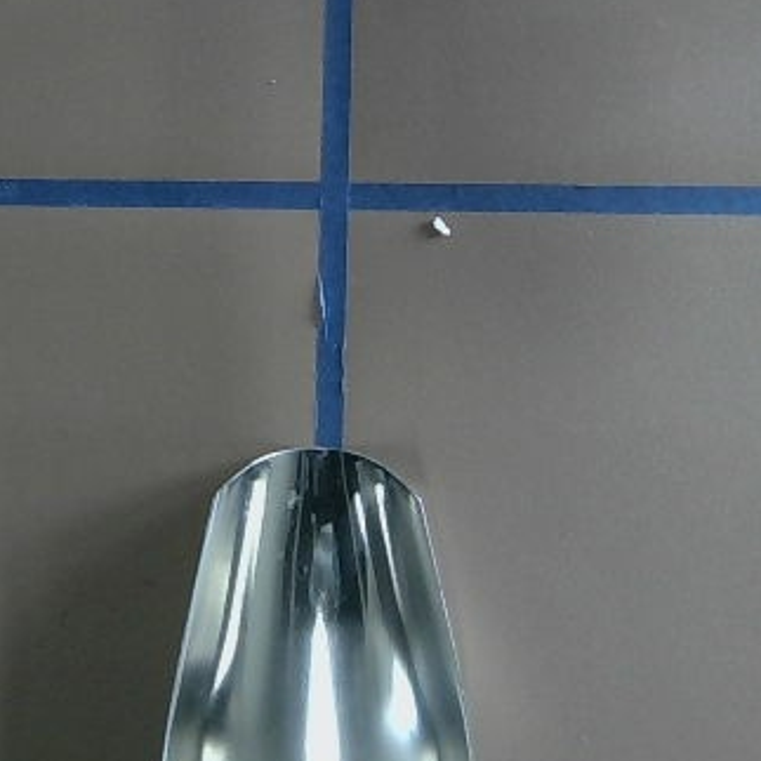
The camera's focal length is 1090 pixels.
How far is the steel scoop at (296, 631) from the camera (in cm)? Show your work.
True size ≈ 8.6 cm
Edges: (187, 631), (448, 631)
Size in pixels = 448 - 187 = 261 px
Depth = focal length * true size / size in pixels = 1090 * 8.6 / 261 = 35.9 cm
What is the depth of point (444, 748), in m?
0.35
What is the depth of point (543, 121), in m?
0.39
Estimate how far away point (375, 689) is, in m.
0.36
